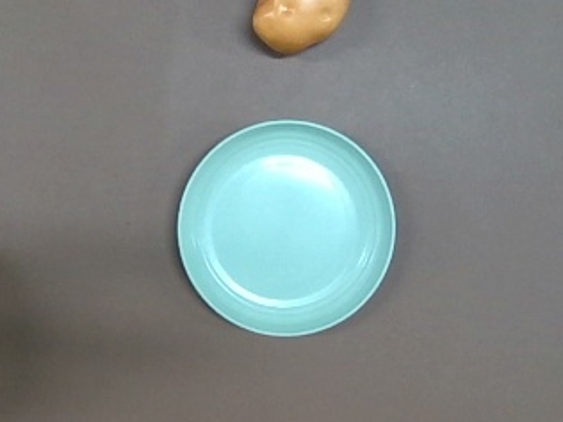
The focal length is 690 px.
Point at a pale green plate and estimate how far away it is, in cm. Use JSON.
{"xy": [287, 219], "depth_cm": 64.2}
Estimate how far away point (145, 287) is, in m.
0.662
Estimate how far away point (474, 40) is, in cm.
62.5
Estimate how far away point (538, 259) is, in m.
0.654
